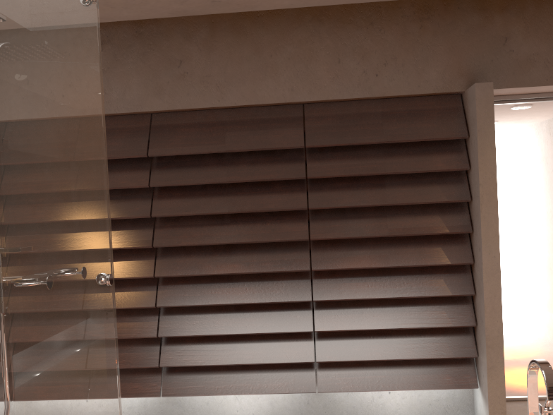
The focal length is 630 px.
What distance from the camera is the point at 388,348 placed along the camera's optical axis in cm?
384

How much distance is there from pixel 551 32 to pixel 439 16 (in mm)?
669

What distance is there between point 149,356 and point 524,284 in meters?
2.47

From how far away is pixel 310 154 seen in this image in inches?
154

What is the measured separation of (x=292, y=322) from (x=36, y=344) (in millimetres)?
2323

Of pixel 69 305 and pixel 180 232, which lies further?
pixel 180 232

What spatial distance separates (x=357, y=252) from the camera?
12.7 feet

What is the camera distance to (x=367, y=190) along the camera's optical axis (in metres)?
3.86

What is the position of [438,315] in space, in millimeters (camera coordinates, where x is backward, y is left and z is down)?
(-3817, -989, 662)

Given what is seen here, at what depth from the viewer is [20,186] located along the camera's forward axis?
1669mm

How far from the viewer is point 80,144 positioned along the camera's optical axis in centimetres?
211

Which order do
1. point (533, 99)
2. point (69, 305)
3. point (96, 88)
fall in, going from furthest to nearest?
point (533, 99) → point (96, 88) → point (69, 305)

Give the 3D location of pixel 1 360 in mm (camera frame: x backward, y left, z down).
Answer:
(-1510, 673, 373)

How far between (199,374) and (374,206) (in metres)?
1.53

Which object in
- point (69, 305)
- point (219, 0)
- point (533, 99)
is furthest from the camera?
point (533, 99)

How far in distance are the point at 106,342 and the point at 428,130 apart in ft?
7.83

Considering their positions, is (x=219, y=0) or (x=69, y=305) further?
(x=219, y=0)

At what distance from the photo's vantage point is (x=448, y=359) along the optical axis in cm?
387

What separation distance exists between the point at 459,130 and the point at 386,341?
136 cm

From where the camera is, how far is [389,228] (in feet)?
12.6

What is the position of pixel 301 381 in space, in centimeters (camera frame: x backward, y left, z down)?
(-387, -16, 108)

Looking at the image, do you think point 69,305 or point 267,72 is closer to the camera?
point 69,305

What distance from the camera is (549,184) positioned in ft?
13.4
